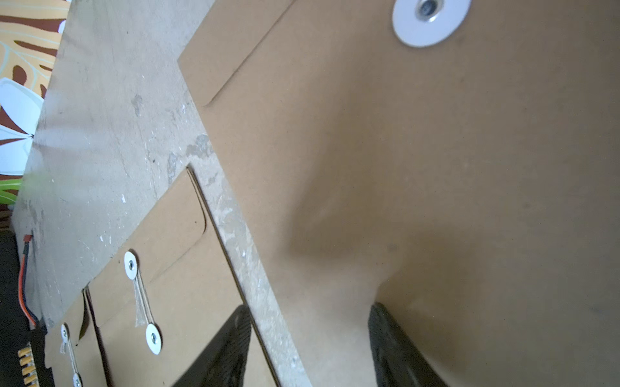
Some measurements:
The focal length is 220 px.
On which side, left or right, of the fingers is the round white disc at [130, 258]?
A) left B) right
A)
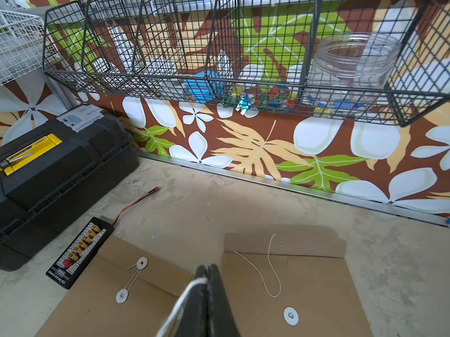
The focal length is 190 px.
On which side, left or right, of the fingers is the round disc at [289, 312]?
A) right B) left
A)
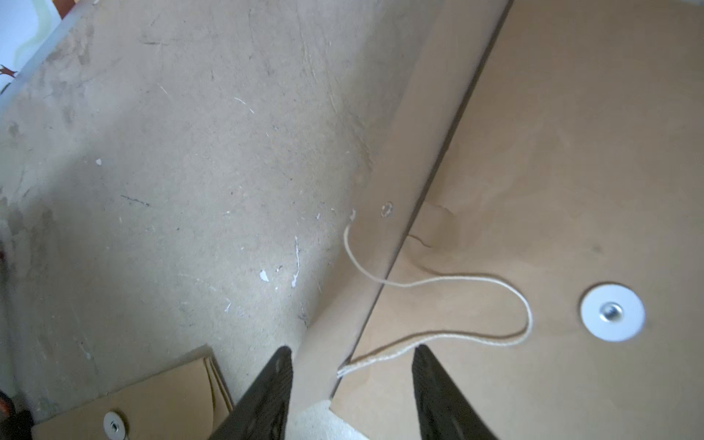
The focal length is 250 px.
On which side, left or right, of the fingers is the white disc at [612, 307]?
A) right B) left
A)
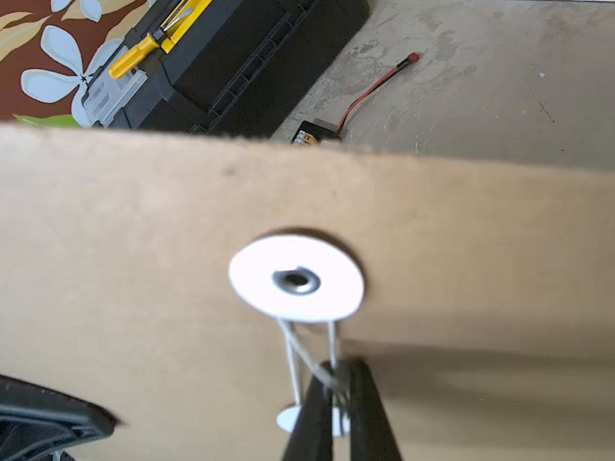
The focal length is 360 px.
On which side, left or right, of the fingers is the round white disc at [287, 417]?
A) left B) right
A)
